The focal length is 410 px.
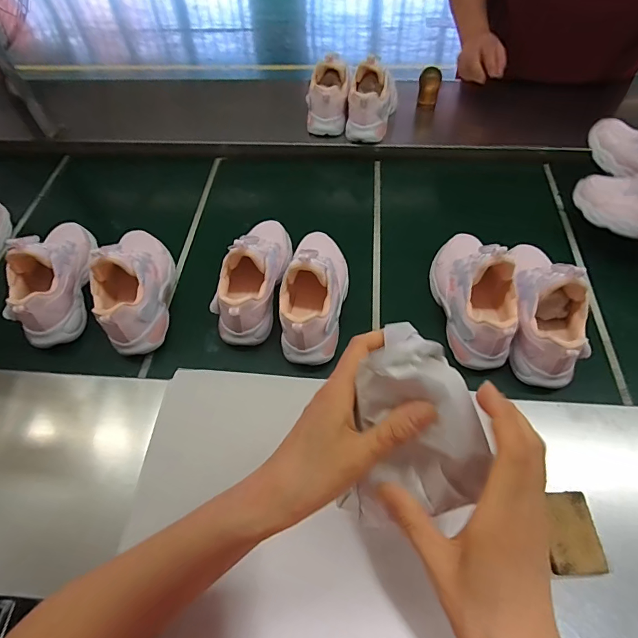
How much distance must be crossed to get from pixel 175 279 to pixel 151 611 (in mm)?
467

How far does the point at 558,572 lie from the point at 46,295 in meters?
0.66

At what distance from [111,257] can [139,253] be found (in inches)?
2.10

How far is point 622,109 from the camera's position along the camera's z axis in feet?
5.37

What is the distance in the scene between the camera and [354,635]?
338 mm

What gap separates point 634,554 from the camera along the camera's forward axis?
1.337ft

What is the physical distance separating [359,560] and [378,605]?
36 millimetres

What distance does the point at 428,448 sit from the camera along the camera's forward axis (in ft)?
0.85

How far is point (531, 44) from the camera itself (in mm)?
783

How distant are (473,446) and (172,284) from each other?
509mm

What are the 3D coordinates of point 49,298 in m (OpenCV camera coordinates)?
(-0.356, -0.027, 0.543)

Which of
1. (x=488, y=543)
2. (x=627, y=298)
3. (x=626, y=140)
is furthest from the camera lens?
(x=627, y=298)

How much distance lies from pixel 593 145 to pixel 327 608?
2.483 feet

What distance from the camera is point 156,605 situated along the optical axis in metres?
0.27

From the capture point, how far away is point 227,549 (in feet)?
0.85

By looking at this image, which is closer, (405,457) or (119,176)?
(405,457)

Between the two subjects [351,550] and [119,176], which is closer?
[351,550]

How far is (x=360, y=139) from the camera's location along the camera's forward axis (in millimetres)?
771

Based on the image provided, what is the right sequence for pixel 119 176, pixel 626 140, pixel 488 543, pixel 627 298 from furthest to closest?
1. pixel 119 176
2. pixel 627 298
3. pixel 626 140
4. pixel 488 543

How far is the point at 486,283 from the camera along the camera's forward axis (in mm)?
556

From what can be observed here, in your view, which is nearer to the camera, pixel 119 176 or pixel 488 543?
pixel 488 543

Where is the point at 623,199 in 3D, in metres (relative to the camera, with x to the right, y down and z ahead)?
(0.430, -0.169, 0.580)

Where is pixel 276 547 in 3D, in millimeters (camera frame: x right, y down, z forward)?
(-38, 203, 365)
